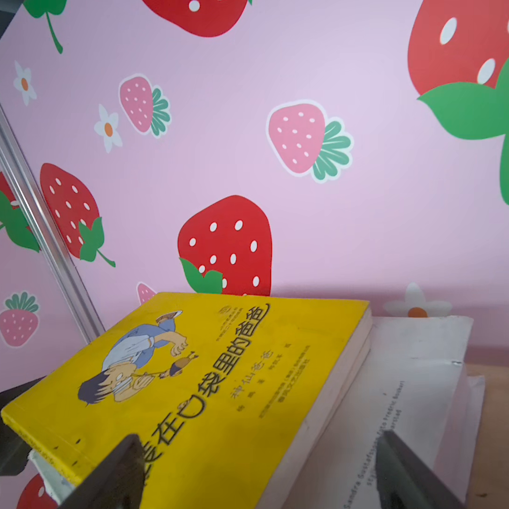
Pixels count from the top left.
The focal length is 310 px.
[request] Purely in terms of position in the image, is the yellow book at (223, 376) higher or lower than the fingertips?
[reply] The yellow book at (223, 376) is higher in the image.
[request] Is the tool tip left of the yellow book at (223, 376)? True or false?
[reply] false
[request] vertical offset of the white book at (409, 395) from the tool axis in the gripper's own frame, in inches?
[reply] Go 1.7 inches down.
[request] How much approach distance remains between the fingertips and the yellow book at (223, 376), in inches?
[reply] I'd say 3.5 inches.
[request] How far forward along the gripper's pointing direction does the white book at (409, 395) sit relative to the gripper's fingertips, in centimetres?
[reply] Around 6.1 centimetres forward.
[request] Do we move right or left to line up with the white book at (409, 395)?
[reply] From what I can see, right.
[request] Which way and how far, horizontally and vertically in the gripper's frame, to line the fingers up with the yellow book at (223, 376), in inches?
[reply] You'd move 0.9 inches left and 2.2 inches down.
